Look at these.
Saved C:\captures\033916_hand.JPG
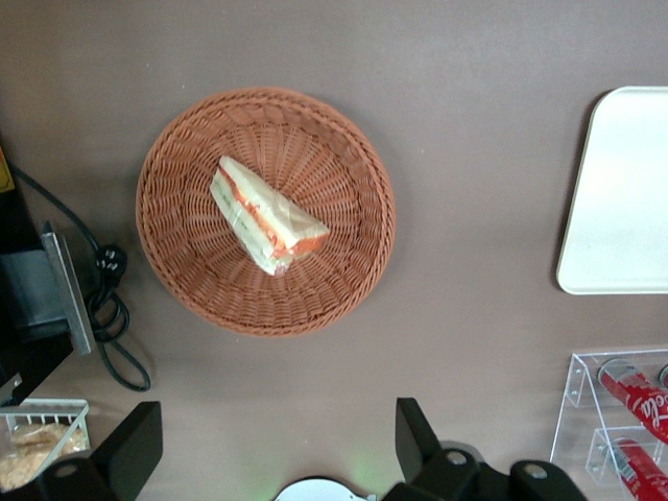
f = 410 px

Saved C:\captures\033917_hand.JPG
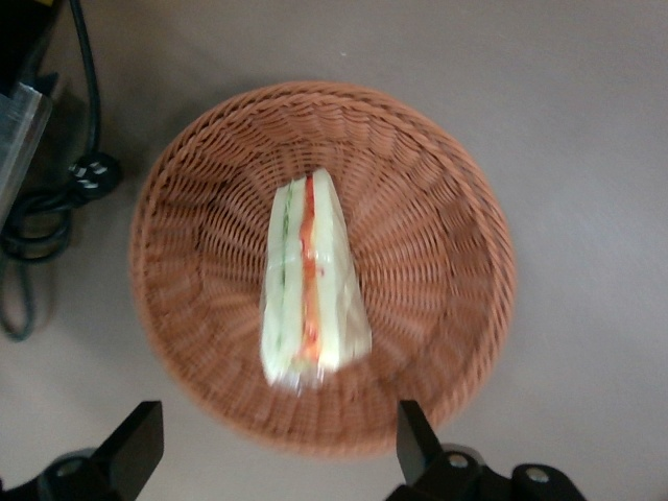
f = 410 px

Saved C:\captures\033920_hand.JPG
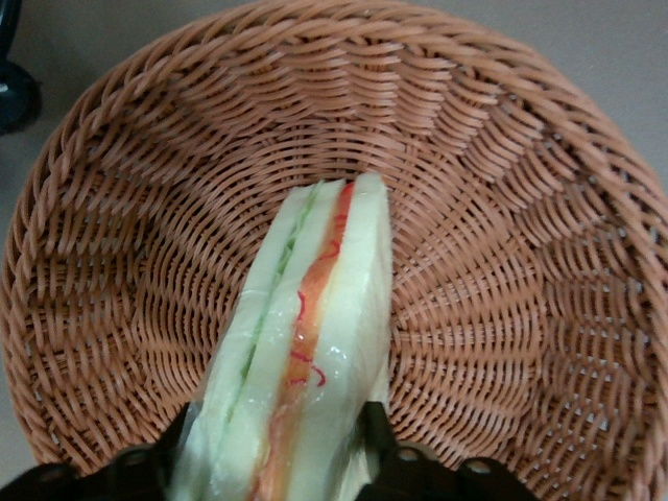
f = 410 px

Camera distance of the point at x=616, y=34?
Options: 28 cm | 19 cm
19 cm

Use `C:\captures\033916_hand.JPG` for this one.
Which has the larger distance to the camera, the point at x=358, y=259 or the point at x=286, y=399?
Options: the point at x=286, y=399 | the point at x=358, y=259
the point at x=286, y=399

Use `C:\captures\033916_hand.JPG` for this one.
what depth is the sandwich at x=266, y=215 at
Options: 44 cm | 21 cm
44 cm

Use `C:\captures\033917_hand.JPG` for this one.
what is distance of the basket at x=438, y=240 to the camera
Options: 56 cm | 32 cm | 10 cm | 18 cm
32 cm

